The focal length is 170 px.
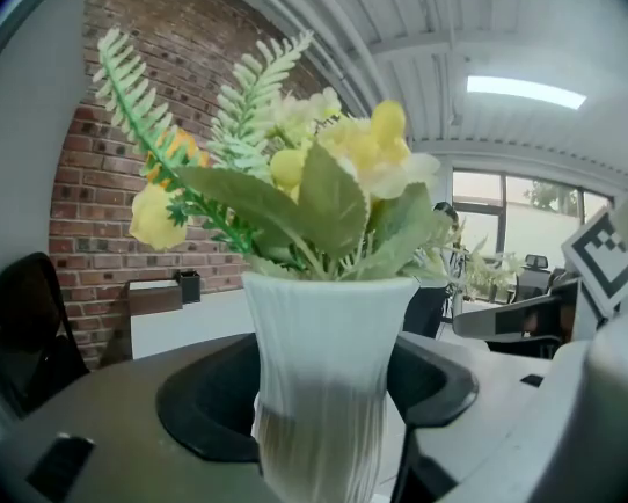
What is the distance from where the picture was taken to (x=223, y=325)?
54.6cm

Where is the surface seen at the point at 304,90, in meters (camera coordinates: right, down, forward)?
(-0.079, -1.205, 1.037)

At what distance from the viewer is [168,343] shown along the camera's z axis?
0.38 m

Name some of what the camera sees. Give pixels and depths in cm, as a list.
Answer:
- white ribbed vase [321,337]: 5.1 cm

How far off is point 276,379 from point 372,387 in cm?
3.9

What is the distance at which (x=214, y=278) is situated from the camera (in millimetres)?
801

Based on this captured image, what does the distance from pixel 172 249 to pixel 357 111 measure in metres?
2.13

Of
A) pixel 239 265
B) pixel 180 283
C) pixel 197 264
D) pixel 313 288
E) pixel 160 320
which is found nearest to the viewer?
pixel 313 288

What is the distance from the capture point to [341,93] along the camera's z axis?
1.37 metres

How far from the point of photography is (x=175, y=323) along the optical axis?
474 mm

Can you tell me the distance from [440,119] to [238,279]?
3.09 metres

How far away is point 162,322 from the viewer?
45.6cm

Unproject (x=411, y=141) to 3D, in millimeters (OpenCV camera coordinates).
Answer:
(1660, -1873, 2454)

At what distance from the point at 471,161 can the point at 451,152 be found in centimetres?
38.7

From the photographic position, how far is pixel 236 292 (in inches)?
33.97

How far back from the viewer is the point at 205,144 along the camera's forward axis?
0.65 m

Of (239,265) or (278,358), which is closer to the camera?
(278,358)

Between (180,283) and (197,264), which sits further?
(197,264)
